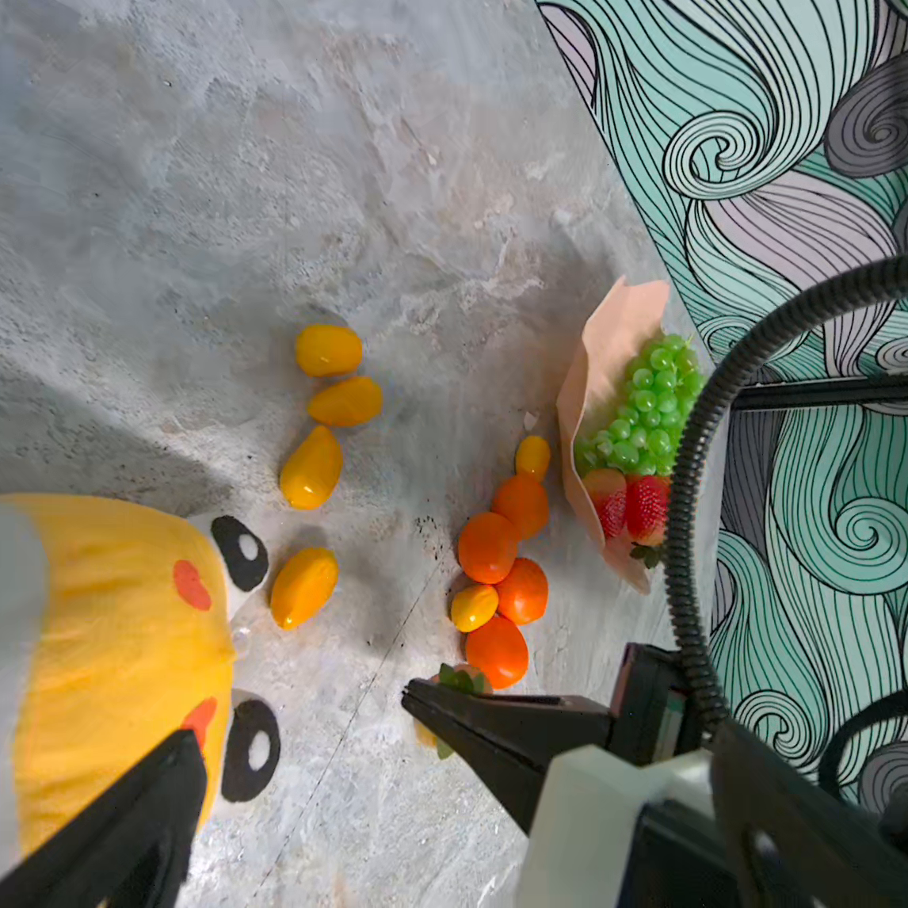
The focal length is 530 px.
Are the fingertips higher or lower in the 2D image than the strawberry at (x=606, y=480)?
Lower.
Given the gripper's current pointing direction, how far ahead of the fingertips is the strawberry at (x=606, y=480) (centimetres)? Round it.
31 cm.
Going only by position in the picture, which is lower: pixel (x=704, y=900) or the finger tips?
Pixel (x=704, y=900).
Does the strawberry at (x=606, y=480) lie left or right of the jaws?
Right.
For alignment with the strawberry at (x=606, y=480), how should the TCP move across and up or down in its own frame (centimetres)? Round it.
Right: 12 cm, then down: 13 cm.
